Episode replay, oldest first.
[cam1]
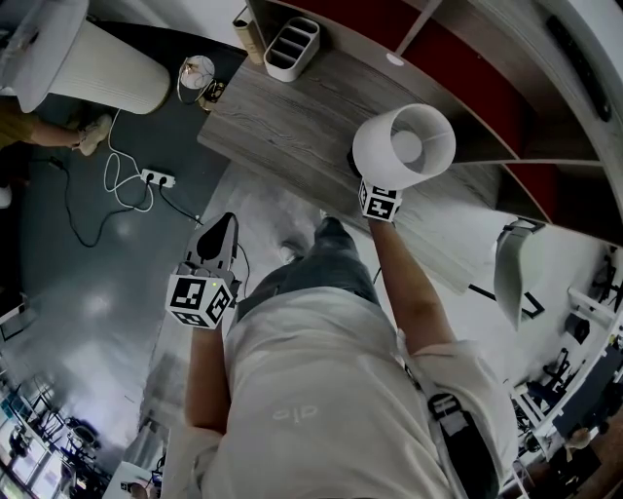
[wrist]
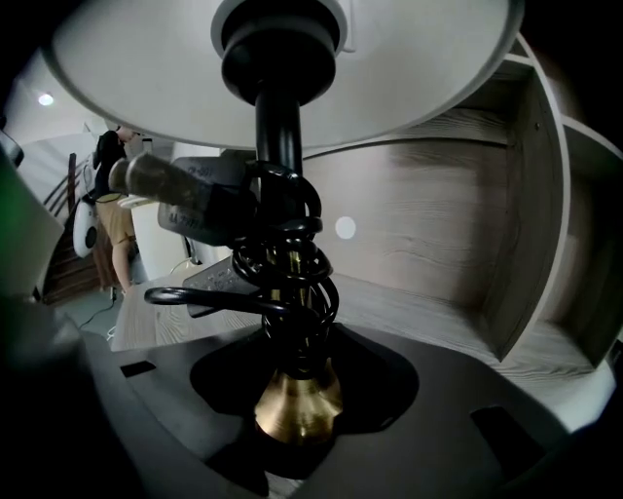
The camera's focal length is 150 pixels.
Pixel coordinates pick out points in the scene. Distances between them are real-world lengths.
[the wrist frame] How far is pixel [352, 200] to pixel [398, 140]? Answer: 0.147 meters.
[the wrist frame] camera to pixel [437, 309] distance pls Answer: 0.196 meters.
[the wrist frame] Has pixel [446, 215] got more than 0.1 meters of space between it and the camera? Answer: Yes.
